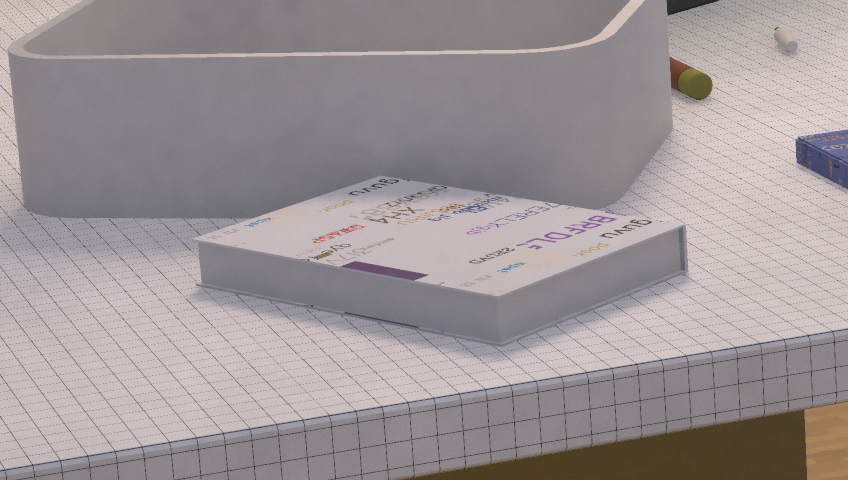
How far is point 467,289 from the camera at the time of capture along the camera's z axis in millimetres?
1305

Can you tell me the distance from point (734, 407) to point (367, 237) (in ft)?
0.623

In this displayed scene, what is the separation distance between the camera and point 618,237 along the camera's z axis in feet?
4.469

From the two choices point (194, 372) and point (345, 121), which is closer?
point (194, 372)

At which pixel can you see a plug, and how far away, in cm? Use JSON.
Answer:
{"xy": [785, 39], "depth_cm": 176.1}

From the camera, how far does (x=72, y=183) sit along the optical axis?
1.530m

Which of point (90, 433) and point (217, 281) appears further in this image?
point (217, 281)

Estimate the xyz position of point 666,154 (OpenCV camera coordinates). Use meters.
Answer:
(0.114, -0.040, 1.573)

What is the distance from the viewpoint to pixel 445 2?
165.9 cm

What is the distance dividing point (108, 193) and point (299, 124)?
0.099 metres

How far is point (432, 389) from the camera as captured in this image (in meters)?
1.253

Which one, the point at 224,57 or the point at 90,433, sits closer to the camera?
the point at 90,433

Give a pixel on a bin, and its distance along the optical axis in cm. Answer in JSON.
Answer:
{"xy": [334, 102], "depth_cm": 148.7}

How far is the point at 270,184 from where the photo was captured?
1.506 metres

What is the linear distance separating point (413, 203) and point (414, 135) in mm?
54

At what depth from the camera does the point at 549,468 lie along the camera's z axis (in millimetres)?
2486

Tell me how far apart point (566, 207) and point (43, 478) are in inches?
12.01

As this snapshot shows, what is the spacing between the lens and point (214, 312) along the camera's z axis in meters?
1.372

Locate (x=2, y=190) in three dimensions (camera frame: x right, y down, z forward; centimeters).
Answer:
(-20.1, -2.4, 159.5)
